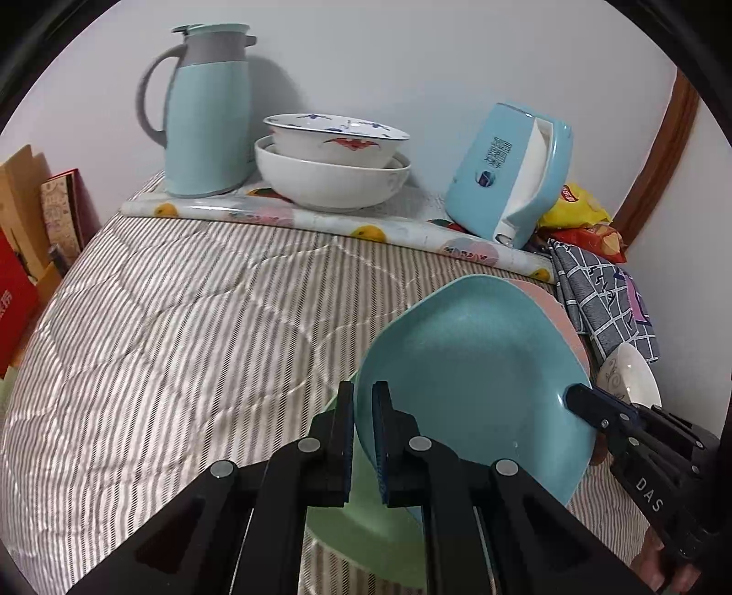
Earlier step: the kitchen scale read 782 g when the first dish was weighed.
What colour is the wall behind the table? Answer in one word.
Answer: White
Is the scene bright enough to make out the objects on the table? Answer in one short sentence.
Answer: Yes, the scene is lit well enough to see the objects clearly.
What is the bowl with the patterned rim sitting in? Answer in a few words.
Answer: A larger white bowl
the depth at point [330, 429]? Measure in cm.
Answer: 8.8 cm
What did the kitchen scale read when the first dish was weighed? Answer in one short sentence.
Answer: The kitchen scale read 782 g.
